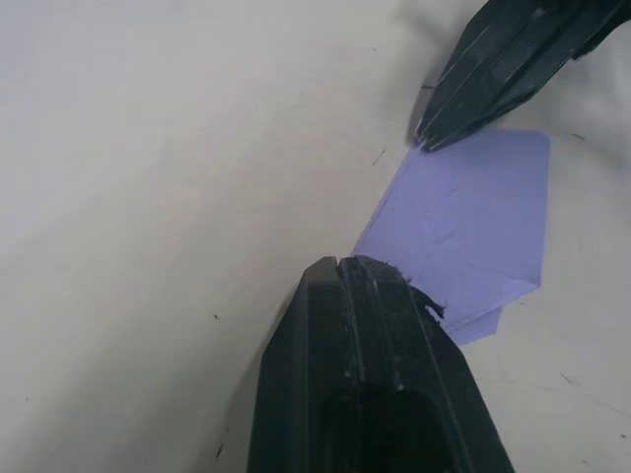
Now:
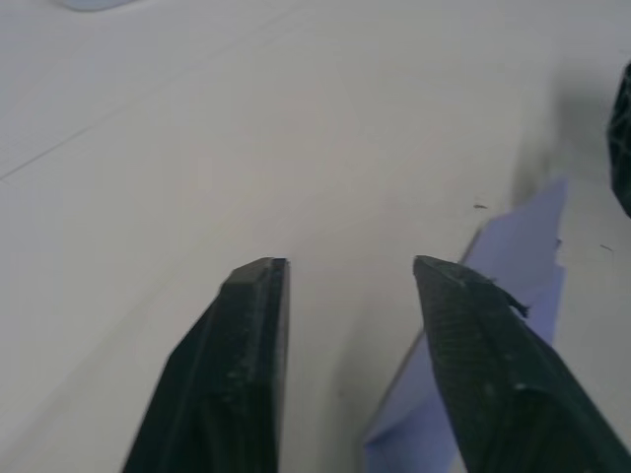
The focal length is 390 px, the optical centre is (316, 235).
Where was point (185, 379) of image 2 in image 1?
on the gripper
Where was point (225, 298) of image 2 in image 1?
on the gripper
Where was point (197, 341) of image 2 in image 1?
on the gripper
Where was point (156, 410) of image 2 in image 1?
on the gripper
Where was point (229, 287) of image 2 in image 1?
on the gripper
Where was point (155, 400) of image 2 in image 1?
on the gripper
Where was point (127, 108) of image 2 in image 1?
out of view
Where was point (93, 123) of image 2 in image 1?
out of view
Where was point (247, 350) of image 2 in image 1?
on the gripper
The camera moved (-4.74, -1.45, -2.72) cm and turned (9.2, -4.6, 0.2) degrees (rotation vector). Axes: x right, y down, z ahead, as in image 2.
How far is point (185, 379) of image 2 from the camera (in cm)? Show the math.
Match in image 1: it moves with the camera, so can't triangulate
Depth: about 5.9 cm
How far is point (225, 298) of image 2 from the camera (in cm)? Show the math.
Match in image 1: it moves with the camera, so can't triangulate
Depth: about 6.9 cm
